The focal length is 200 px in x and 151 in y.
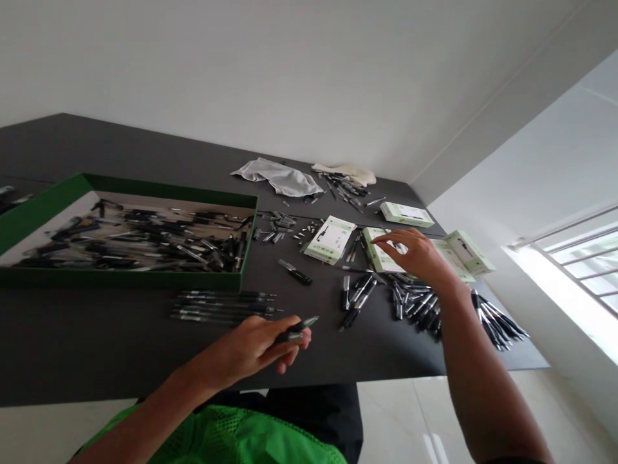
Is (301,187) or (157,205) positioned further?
(301,187)

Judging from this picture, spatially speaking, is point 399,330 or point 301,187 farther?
point 301,187

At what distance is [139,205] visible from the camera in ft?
1.394

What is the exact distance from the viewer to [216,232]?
1.366 ft

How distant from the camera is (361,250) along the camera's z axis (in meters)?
0.475

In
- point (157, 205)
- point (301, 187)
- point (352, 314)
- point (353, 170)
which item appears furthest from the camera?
point (353, 170)

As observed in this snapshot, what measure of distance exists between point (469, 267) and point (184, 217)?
663 millimetres

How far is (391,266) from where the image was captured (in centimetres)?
42.4

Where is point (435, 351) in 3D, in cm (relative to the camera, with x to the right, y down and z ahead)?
(22.0, 27.1, 33.3)

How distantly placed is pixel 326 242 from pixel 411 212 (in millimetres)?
348

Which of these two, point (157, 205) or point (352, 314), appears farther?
point (157, 205)

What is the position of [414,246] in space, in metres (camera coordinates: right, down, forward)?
(0.168, 0.031, 0.307)

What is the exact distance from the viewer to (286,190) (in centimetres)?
57.2

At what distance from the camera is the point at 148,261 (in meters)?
0.333

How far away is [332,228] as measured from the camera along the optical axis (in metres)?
0.476

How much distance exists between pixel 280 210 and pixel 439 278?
0.390 m

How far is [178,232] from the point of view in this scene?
1.272 feet

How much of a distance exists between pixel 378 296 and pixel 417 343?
0.113 metres

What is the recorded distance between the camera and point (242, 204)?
1.364 ft

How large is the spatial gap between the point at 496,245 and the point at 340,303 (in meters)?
1.739

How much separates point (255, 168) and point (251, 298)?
515 mm

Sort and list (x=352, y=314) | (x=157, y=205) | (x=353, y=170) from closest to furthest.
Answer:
(x=352, y=314)
(x=157, y=205)
(x=353, y=170)

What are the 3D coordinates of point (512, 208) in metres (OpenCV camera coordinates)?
(1.091, -0.167, 1.003)
